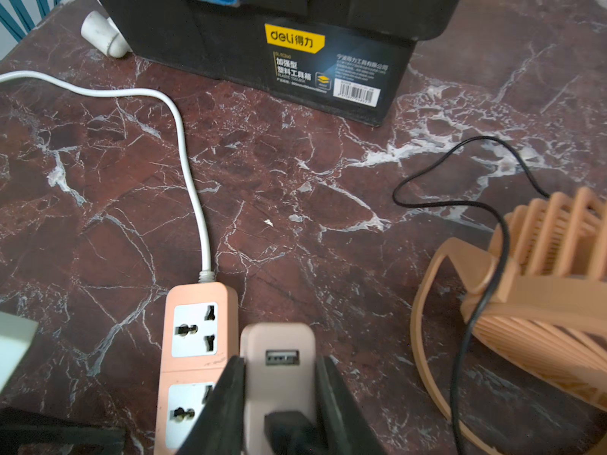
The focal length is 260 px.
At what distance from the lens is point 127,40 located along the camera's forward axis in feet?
0.954

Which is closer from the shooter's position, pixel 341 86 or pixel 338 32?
pixel 338 32

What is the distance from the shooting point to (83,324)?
21.2 cm

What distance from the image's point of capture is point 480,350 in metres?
0.208

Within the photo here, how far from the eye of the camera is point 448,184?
25.3cm

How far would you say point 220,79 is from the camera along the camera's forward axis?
0.996ft

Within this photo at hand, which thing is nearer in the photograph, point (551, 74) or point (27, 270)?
point (27, 270)

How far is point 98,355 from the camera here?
0.204m

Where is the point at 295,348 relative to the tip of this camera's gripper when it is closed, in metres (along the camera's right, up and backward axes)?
(0.005, 0.009, 0.004)

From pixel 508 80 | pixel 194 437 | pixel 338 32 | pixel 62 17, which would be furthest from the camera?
pixel 62 17

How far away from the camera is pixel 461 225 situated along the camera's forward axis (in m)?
0.240

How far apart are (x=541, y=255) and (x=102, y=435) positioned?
0.936ft

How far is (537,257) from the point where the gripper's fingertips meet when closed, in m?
0.125

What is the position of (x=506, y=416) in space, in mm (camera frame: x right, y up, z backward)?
(140, -122, -194)

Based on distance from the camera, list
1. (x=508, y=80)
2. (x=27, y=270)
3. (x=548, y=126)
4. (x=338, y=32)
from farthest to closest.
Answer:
(x=508, y=80) → (x=548, y=126) → (x=27, y=270) → (x=338, y=32)

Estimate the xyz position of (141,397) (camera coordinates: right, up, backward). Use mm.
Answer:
(-131, -127, -195)

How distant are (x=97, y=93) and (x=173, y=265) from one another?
0.245 m

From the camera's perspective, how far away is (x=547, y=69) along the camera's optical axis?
11.66 inches

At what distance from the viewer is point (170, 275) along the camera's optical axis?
22.7cm

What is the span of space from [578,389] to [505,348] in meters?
0.036

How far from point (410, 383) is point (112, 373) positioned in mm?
237

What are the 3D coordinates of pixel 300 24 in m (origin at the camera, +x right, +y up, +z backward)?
(-0.003, 0.151, -0.203)

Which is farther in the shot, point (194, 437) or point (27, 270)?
point (27, 270)

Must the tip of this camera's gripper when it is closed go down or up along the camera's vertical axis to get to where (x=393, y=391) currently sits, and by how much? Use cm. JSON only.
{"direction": "down", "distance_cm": 6.4}

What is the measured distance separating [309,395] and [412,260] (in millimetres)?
173

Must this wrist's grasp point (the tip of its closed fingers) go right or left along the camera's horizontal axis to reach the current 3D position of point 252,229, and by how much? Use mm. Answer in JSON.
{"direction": "left", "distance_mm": 41}

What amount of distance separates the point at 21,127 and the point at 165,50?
0.685 ft
